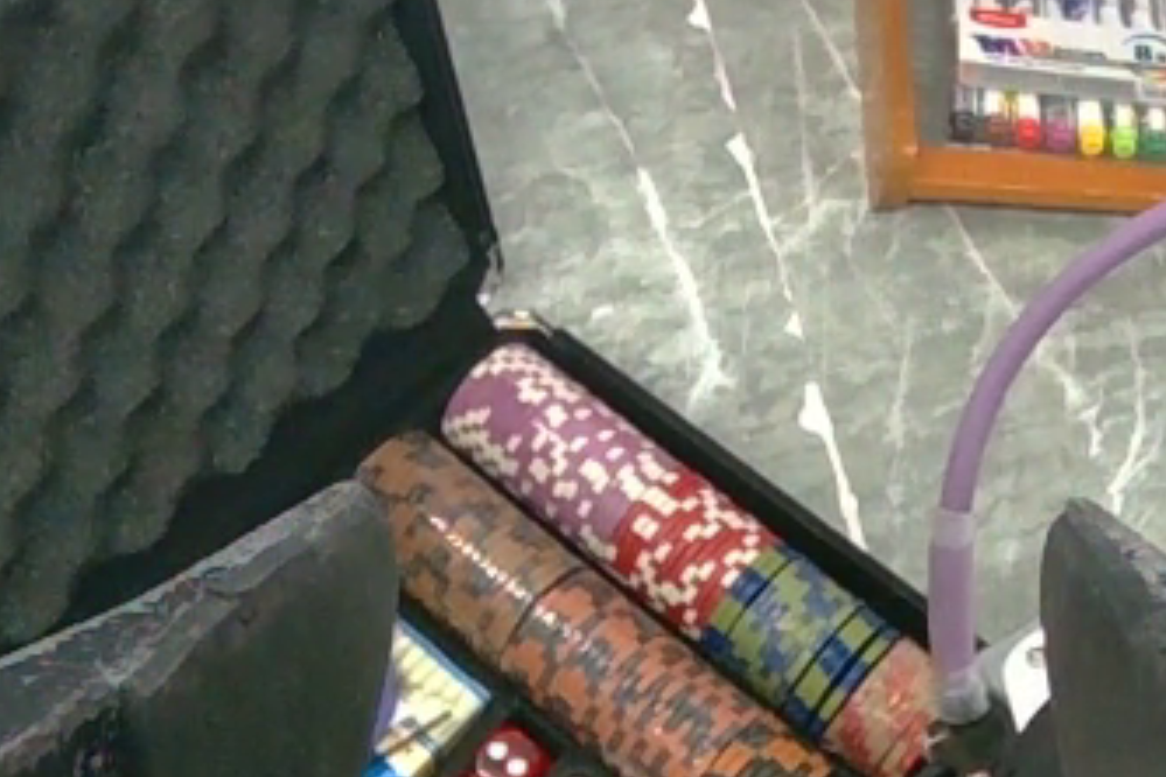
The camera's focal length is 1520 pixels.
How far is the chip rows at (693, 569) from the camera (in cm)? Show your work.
True span ≈ 3.9 cm
Endpoints: (658, 613), (744, 507)
Span in pixels = √((744 - 658)² + (613 - 507)²) = 136 px
Distance = focal length · true span / span in pixels = 1520 · 3.9 / 136 = 43.6 cm
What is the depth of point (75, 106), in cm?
34.8
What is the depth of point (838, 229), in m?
0.570
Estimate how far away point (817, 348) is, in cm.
53.8
